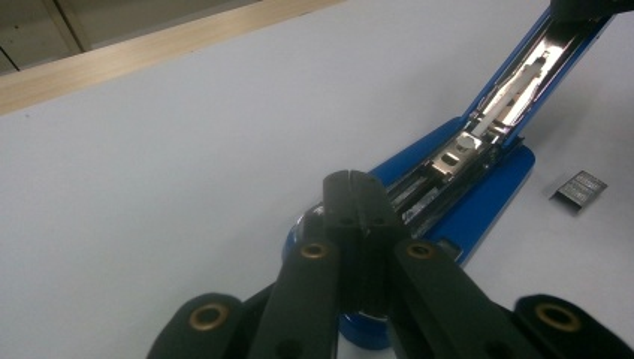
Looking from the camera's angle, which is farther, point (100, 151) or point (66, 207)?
point (100, 151)

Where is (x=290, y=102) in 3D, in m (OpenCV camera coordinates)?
(-0.017, -0.049, 0.207)

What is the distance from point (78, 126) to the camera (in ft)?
0.610

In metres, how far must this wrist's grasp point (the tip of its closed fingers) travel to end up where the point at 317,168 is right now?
0.059

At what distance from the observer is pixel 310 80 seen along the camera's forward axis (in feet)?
0.737

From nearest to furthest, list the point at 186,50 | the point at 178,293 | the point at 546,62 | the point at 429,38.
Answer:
1. the point at 178,293
2. the point at 546,62
3. the point at 429,38
4. the point at 186,50

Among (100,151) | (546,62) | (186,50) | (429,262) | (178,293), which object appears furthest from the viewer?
(186,50)

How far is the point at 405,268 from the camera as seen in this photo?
67 millimetres

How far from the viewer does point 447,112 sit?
0.204 meters

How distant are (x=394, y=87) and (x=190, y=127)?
0.135 metres

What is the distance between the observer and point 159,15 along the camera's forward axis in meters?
1.231

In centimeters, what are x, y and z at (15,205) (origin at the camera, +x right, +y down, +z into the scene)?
(-13.9, 1.2, 14.8)

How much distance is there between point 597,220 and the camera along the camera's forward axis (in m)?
0.151

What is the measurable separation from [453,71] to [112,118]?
232 millimetres

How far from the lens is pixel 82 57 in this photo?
0.921 feet

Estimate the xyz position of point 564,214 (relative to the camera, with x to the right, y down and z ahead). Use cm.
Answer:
(11.8, 1.7, 15.3)

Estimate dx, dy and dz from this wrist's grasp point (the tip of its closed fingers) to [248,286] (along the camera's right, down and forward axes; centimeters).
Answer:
(-3.6, 3.4, 1.3)

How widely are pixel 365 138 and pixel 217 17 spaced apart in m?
0.254

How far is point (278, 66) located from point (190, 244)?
0.490ft

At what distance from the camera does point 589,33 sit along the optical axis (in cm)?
14.0

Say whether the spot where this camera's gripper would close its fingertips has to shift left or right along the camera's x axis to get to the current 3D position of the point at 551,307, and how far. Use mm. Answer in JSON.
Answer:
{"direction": "right", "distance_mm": 33}

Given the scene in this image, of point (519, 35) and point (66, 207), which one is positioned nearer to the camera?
point (66, 207)

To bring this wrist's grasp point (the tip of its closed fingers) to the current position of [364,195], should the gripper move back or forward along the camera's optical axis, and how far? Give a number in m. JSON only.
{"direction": "back", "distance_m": 0.021}

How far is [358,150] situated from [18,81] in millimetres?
274

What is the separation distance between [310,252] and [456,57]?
0.783ft

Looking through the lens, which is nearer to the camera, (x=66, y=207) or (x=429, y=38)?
(x=66, y=207)

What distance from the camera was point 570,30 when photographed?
0.462 feet
